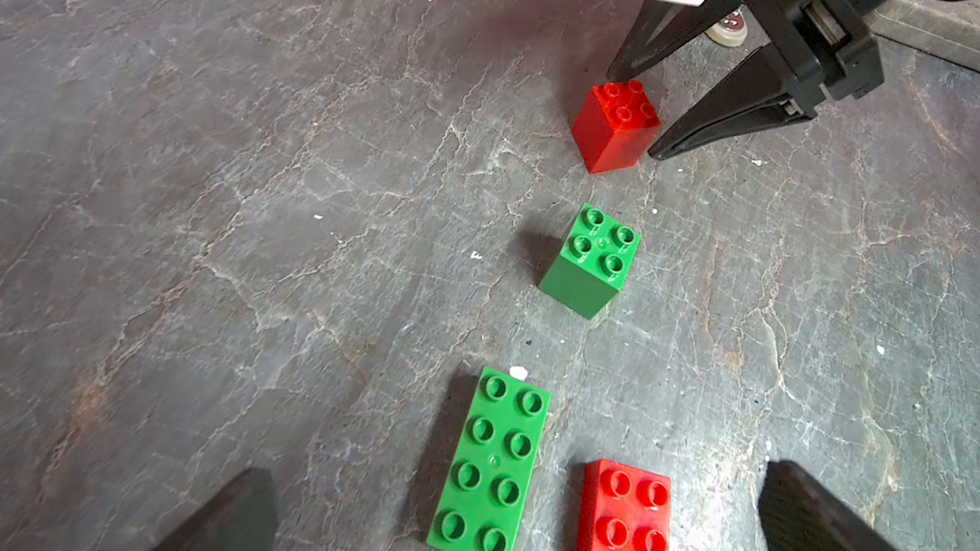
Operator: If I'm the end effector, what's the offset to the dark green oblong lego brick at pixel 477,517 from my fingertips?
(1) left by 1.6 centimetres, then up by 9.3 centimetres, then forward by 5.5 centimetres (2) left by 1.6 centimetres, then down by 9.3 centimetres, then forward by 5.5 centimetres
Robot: (2)
